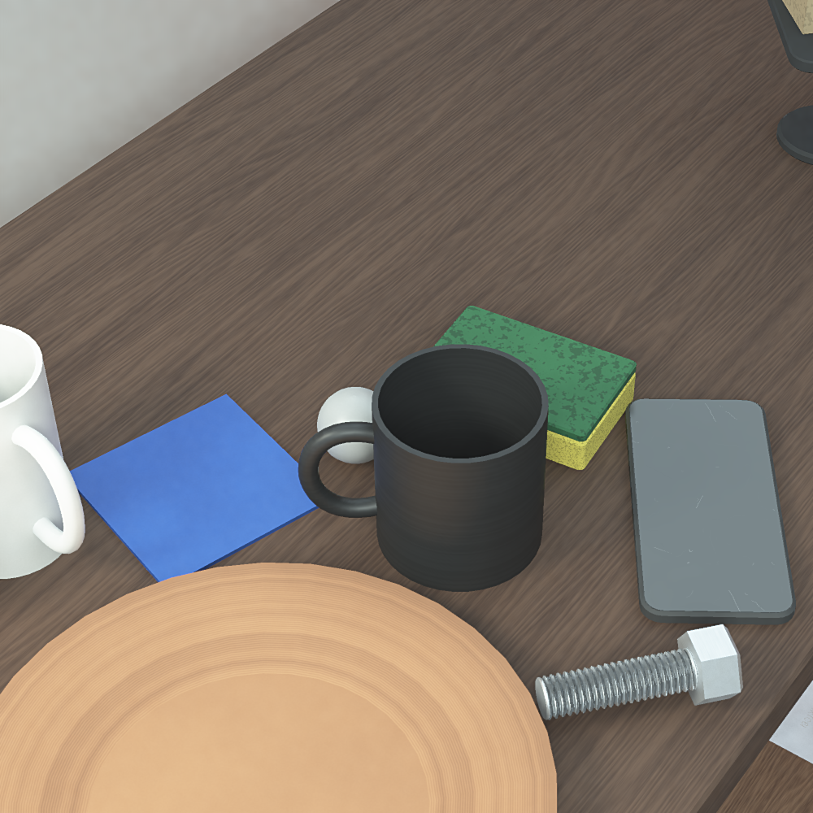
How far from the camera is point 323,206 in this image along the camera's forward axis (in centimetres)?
109.7

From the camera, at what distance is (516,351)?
95.2 cm

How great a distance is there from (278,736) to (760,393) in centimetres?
33.9

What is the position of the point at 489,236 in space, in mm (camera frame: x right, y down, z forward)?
(50, -103, 1072)

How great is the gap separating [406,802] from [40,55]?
2.221 feet

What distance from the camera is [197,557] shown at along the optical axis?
87.9 cm

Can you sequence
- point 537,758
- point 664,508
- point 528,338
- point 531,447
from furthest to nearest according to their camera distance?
1. point 528,338
2. point 664,508
3. point 531,447
4. point 537,758

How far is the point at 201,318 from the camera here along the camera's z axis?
1.020 meters

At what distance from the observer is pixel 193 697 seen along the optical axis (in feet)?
2.666

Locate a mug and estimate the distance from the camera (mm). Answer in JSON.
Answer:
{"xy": [29, 465], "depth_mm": 836}

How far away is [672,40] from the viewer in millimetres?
1234

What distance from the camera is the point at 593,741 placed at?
79.5 centimetres

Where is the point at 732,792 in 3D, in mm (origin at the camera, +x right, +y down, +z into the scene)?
(316, 373, 1722)

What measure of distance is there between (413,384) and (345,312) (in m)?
0.162

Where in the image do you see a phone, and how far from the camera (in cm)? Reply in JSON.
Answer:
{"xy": [706, 513], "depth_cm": 88.7}

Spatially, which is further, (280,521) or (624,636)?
(280,521)

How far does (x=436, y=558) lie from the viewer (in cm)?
84.8

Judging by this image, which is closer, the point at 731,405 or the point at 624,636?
the point at 624,636

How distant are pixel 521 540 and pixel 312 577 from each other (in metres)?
0.102
